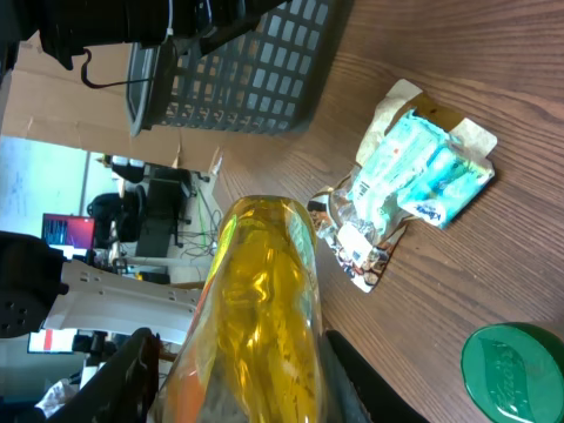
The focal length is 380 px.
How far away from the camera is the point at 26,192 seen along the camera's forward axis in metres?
3.811

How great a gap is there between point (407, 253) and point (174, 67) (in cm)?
36.8

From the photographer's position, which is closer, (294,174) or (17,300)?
(17,300)

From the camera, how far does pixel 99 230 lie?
303.5 centimetres

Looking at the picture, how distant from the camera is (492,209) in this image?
1.187 feet

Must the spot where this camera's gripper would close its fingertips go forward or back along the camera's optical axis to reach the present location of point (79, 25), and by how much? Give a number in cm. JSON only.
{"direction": "forward", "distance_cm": 17.4}

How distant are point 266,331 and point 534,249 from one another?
32.8 cm

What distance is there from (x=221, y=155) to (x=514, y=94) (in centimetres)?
74.8

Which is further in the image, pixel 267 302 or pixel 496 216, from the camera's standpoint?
pixel 496 216

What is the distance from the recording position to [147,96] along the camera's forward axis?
49.3 centimetres

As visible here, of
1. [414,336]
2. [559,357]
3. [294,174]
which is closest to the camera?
[559,357]

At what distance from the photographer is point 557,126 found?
1.067 ft

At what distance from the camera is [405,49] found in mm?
477

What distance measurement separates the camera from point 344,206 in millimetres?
482

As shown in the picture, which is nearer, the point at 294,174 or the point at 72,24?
the point at 72,24

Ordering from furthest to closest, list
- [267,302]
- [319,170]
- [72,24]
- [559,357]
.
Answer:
1. [319,170]
2. [72,24]
3. [559,357]
4. [267,302]

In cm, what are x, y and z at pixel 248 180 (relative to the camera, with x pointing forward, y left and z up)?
(83.8, 7.5, 6.9)

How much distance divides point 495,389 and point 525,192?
170 millimetres

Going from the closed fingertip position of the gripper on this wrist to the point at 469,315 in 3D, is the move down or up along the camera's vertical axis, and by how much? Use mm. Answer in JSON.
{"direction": "down", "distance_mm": 62}

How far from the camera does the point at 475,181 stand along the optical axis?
0.355m

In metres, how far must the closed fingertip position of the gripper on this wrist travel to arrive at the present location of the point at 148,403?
0.026

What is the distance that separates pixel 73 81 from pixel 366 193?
68.8cm

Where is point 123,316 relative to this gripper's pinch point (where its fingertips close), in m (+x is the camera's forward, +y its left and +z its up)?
(0.333, 0.175, -0.088)

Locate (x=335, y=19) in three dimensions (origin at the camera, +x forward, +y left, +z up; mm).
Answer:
(570, -78, 285)

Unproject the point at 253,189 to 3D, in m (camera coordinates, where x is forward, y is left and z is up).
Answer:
(0.815, 0.063, 0.046)

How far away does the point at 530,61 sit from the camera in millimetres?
349

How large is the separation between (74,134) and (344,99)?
62.7 centimetres
